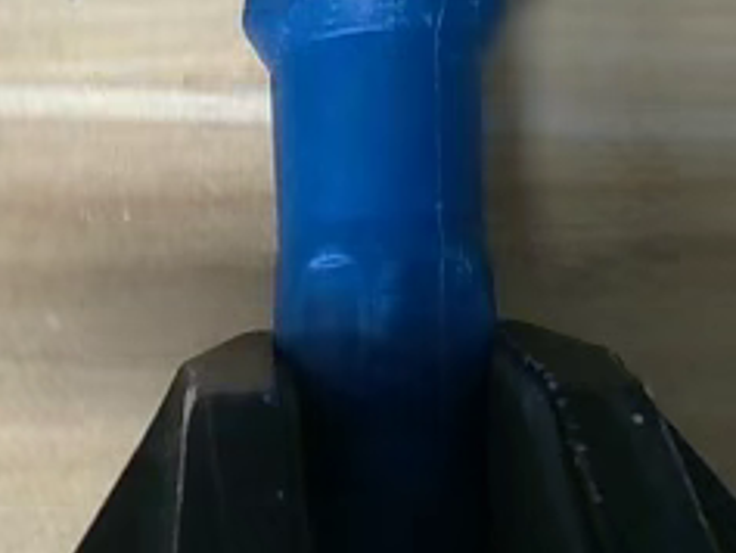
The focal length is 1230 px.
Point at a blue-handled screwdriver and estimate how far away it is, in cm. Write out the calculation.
Position in the image: (374, 166)
Edges: (274, 323), (492, 323)
Size in pixels = 492 − 274 = 218 px
Actual size ≈ 1.7 cm
Distance = focal length × actual size / size in pixels = 1230 × 1.7 / 218 = 9.6 cm
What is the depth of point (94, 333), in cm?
11.9
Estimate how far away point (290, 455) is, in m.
0.078
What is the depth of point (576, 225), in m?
0.116
